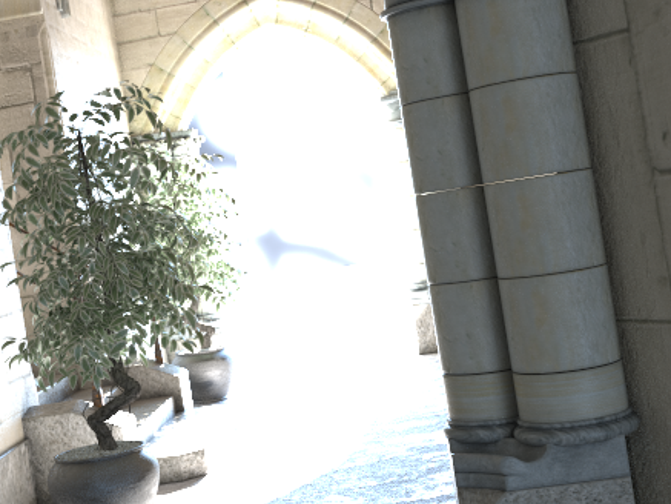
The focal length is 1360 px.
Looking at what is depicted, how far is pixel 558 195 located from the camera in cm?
326

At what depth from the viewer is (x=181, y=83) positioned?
30.2ft

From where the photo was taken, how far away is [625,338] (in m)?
3.40

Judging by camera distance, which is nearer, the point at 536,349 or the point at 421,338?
the point at 536,349

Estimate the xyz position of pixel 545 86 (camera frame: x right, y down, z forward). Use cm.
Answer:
(49, -39, 325)

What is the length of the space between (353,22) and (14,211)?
4513 millimetres

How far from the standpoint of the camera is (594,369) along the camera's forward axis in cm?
328

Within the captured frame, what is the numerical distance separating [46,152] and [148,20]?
2.26 meters

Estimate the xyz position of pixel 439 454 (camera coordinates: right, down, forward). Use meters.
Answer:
(0.42, 0.82, 5.61)

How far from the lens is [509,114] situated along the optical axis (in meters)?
3.26

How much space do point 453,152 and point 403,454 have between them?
8.31ft

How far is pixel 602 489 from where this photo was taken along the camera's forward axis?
10.8 feet

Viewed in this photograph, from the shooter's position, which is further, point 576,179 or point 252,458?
point 252,458

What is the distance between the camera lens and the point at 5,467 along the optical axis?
17.1ft

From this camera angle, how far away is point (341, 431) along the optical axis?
21.3ft

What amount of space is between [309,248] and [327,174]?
0.61 meters

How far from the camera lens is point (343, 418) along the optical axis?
22.6 ft

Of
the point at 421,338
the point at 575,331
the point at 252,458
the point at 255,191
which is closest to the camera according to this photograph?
the point at 575,331

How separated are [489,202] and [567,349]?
399 mm

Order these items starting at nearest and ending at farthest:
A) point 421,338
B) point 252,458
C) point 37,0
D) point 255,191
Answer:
point 252,458 < point 37,0 < point 421,338 < point 255,191

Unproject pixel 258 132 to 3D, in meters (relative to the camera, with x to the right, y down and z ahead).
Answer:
(-0.62, -0.96, 10.98)

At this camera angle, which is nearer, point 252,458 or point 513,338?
point 513,338

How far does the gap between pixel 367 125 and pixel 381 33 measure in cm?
194
